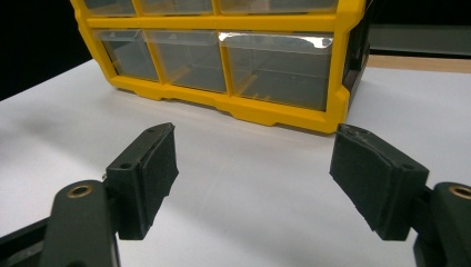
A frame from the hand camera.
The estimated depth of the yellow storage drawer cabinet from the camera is 23.3 centimetres.
